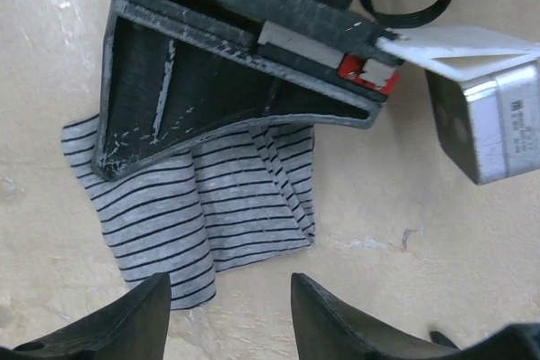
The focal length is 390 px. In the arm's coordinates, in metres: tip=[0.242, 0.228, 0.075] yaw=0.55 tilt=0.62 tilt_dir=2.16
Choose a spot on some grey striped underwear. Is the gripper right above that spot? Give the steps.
Grey striped underwear: at (210, 213)
Spot straight below the gripper: (233, 239)
Error right in the picture ≈ -0.011 m
Error up in the picture ≈ 0.014 m
Picture right, in the arm's axes = (cos(yaw), sin(yaw)) = (cos(0.55), sin(0.55)) = (0.853, 0.523)
Picture up, in the arm's axes = (-sin(yaw), cos(yaw)) = (-0.523, 0.853)
Move = error right × picture right + error up × picture up = -0.011 × (0.853, 0.523) + 0.014 × (-0.523, 0.853) = (-0.017, 0.006) m
Target = tip + move = (0.242, 0.228) + (-0.017, 0.006) = (0.225, 0.234) m
Distance to move = √((-0.017)² + 0.006²) = 0.018 m
Lined up (within 0.02 m)? 0.018 < 0.02, so yes
